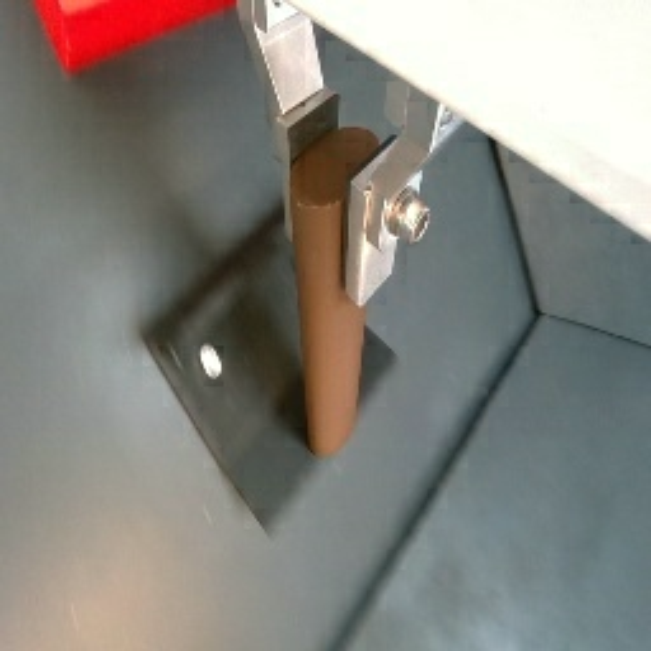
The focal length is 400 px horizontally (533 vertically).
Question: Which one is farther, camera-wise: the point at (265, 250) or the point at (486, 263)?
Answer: Farther: the point at (486, 263)

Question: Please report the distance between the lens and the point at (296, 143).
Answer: About 12.6 cm from the camera.

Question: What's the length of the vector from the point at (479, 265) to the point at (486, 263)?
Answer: Estimated: 1.2 cm.

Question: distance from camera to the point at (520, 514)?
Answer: Roughly 33.6 cm from the viewpoint.

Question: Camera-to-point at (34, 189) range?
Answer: 18.9 cm, roughly.

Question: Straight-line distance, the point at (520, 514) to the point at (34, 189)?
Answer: I'd say 38.3 cm.

